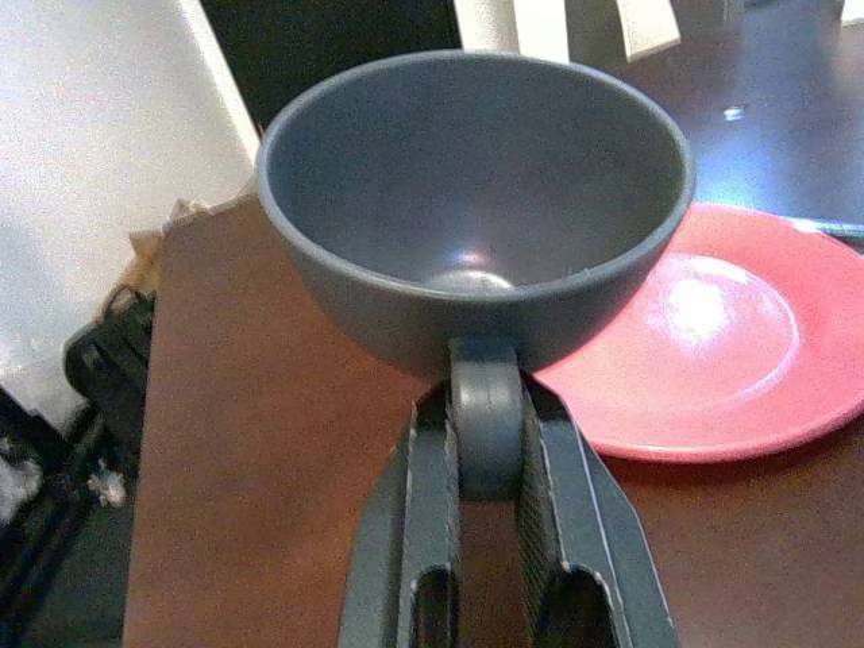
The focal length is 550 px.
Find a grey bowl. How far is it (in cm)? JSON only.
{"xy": [454, 195], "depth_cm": 17.1}
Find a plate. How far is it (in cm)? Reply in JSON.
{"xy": [731, 361], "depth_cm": 26.4}
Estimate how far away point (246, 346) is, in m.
0.39
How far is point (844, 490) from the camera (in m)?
0.21
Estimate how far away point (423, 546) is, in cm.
6.8
